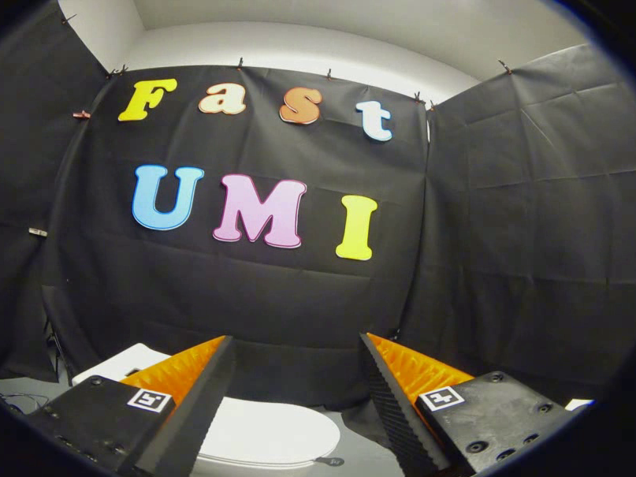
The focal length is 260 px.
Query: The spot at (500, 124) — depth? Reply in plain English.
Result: From the lens, the spot at (500, 124) is about 0.862 metres away.
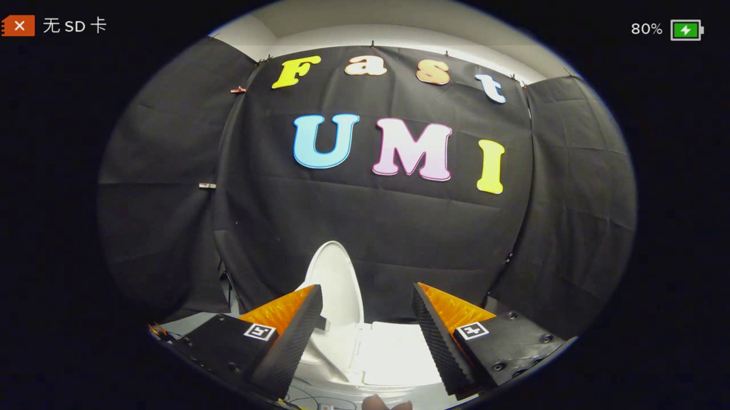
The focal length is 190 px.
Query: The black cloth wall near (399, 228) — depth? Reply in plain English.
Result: From the lens, the black cloth wall near (399, 228) is about 0.844 metres away.
